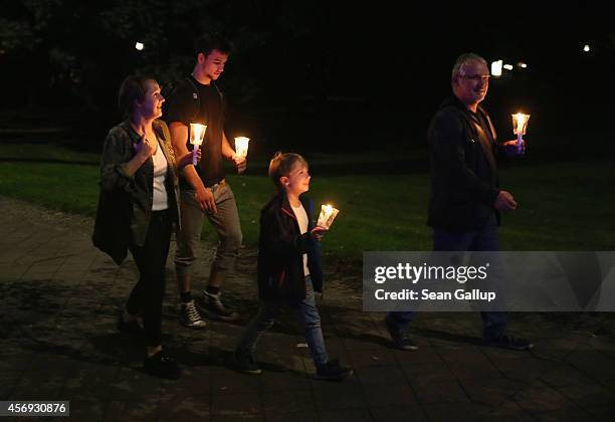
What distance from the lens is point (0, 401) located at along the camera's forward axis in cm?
479

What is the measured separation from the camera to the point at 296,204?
5148 mm

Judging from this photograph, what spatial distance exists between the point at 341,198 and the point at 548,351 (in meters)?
9.98

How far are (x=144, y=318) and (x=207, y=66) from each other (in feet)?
6.09

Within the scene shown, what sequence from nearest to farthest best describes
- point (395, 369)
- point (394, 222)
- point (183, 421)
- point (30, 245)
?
point (183, 421)
point (395, 369)
point (30, 245)
point (394, 222)

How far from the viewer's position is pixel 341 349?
19.1 ft

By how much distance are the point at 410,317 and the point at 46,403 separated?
8.00 feet

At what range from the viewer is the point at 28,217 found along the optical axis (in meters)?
10.9

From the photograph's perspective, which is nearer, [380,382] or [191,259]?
[380,382]

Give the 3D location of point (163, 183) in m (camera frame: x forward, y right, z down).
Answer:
(5.41, -0.93, -0.18)

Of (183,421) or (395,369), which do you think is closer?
(183,421)

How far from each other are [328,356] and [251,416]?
108 cm

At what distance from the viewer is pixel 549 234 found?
11.7 metres

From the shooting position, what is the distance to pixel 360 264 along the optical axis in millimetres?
8508

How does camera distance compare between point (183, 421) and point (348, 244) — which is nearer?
point (183, 421)

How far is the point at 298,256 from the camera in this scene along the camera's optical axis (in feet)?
16.6

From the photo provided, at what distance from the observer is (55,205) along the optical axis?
11711mm

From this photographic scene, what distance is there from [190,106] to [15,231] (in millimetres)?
4963

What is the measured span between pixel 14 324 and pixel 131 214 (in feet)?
5.73

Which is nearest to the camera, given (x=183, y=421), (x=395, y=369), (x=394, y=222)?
(x=183, y=421)

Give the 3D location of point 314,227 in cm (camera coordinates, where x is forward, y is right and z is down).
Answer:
(513, 4, 10)

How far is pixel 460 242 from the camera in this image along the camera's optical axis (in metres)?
5.75

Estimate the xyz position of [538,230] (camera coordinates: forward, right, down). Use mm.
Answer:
(12289, 3363, 286)
